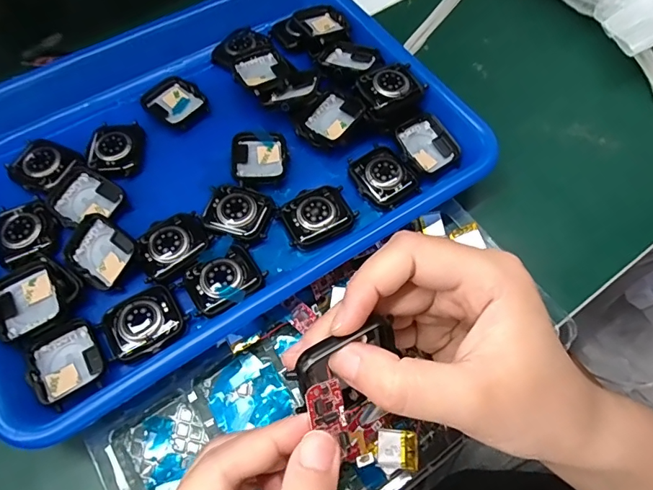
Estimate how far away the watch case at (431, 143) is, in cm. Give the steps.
Edges: (408, 120), (444, 167)
Actual span ~ 4.1 cm
Span in pixels = sqrt((444 - 408)**2 + (167 - 120)**2) = 59 px
Focal length ~ 450 px
Distance from the camera = focal length * actual span / span in pixels = 450 * 4.1 / 59 = 31.3 cm
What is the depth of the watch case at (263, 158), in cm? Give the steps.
Edges: (231, 158), (289, 158)
Actual span ~ 4.0 cm
Span in pixels = 289 - 231 = 58 px
Distance from the camera = focal length * actual span / span in pixels = 450 * 4.0 / 58 = 31.0 cm
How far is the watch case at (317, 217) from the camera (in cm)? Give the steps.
Edges: (286, 231), (347, 203)
Actual span ~ 4.3 cm
Span in pixels = sqrt((347 - 286)**2 + (231 - 203)**2) = 67 px
Distance from the camera = focal length * actual span / span in pixels = 450 * 4.3 / 67 = 28.9 cm
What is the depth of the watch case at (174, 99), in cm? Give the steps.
Edges: (159, 83), (194, 123)
Actual span ~ 4.0 cm
Span in pixels = sqrt((194 - 159)**2 + (123 - 83)**2) = 53 px
Distance from the camera = focal length * actual span / span in pixels = 450 * 4.0 / 53 = 34.0 cm
